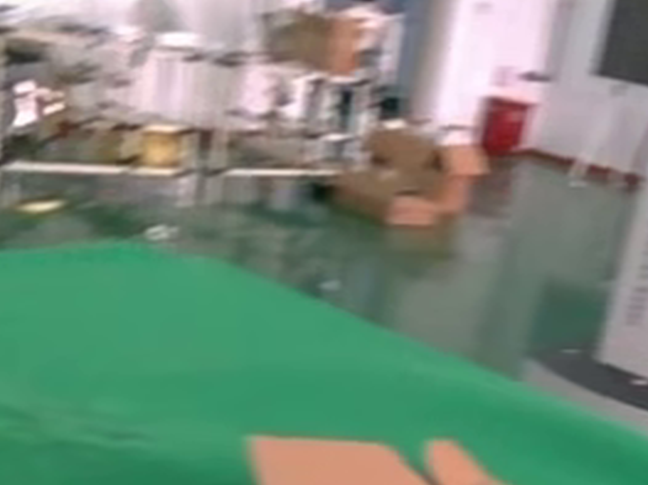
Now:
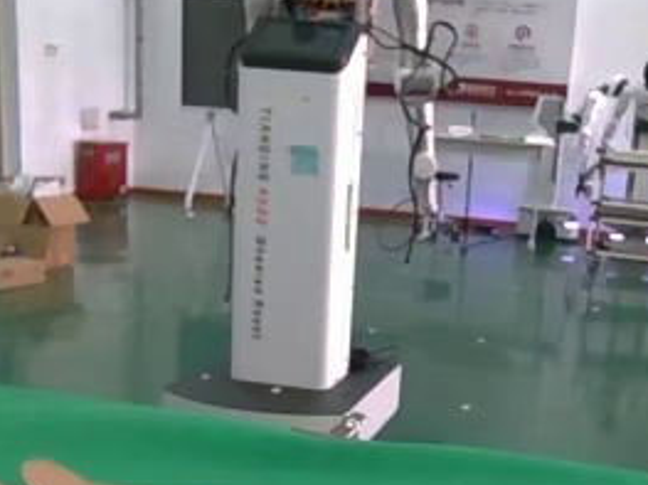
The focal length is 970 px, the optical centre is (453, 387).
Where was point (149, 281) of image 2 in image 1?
[525, 243]
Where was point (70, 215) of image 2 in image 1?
[468, 165]
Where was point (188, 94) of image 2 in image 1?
[602, 65]
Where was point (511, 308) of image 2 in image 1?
out of view
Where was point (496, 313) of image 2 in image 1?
out of view
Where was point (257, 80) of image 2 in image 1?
out of view
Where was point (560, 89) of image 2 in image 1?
out of view
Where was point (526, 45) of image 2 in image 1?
out of view
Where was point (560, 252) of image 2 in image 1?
out of view
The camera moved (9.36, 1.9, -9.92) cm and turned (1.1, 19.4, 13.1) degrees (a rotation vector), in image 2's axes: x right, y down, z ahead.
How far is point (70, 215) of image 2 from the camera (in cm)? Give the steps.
Match in image 1: (468, 165)
Lens distortion: small
Corrected for the turn = (468, 165) rotated by (-1.1, -19.4, -13.1) degrees = (78, 213)
Parallax in x = 78 - 70 = 8 px, too small to triangulate
Depth by eye: about 512.1 cm
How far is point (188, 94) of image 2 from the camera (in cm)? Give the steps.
Match in image 1: (602, 65)
Lens distortion: small
Corrected for the turn = (602, 65) rotated by (-1.1, -19.4, -13.1) degrees = (197, 92)
Parallax in x = 197 - 188 = 9 px, too small to triangulate
Depth by eye: about 660.1 cm
